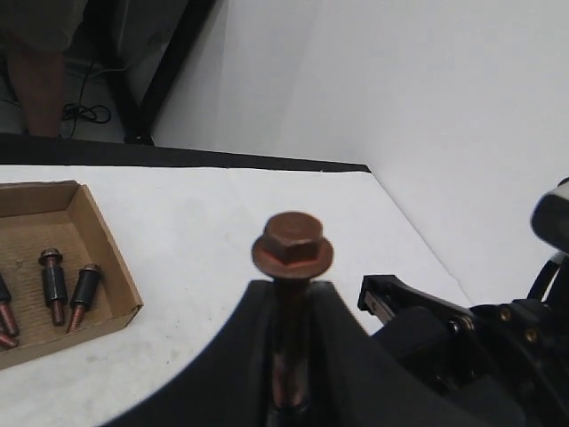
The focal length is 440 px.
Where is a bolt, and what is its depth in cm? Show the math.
Pixel: (50, 258)
Edges: (49, 248), (58, 325)
Size in the image = sqrt((58 - 49)^2 + (325 - 248)^2) = 78 px
Actual size ≈ 7.3 cm
Depth = focal length * actual size / size in the image = 440 * 7.3 / 78 = 41.2 cm
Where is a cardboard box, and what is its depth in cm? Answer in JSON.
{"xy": [44, 215], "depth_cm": 45.5}
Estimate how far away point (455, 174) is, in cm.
80.8
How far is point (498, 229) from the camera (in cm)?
76.1
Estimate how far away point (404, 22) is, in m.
0.86
